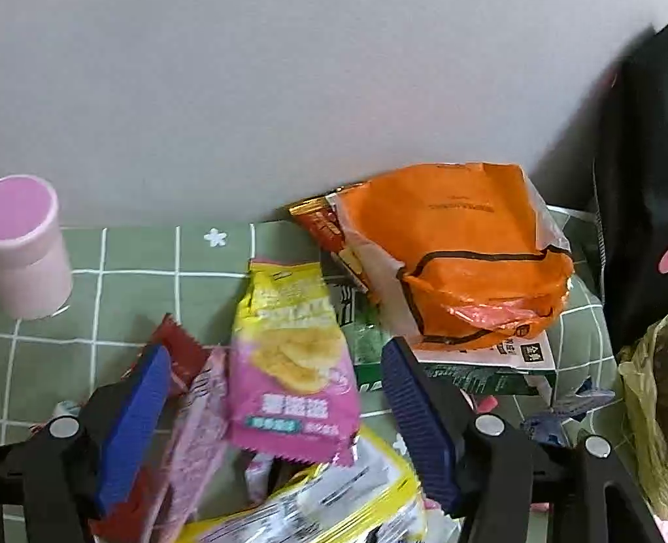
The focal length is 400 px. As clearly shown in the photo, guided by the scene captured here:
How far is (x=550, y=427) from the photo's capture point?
26.1 cm

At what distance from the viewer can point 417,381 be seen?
0.318ft

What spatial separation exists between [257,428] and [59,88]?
21.5cm

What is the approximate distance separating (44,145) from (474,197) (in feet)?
0.948

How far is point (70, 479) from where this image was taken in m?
0.056

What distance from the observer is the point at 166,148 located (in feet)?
0.749

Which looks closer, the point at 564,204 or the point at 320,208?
the point at 320,208

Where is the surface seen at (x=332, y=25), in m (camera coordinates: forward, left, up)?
(0.200, -0.004, 0.139)

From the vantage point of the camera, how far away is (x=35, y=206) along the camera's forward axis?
166 millimetres

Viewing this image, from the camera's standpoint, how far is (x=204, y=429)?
0.172 meters

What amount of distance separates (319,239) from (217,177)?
82 millimetres

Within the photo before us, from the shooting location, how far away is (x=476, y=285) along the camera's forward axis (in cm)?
22.4

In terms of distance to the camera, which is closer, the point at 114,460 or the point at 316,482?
the point at 114,460

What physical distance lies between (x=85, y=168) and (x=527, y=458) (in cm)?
26.9

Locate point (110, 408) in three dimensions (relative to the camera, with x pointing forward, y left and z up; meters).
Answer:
(0.077, 0.049, -0.032)

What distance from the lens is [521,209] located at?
264mm

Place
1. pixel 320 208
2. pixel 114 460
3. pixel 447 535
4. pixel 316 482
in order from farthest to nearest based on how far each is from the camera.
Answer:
pixel 320 208 > pixel 447 535 > pixel 316 482 > pixel 114 460

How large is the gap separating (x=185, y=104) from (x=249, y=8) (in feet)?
0.228

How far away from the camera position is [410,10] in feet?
0.664

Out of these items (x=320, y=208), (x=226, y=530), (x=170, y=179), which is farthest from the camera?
(x=320, y=208)

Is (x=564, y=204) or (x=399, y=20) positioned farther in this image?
(x=564, y=204)

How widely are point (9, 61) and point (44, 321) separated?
0.156 metres

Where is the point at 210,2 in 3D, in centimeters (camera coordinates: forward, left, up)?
(17.0, 6.0, 14.1)
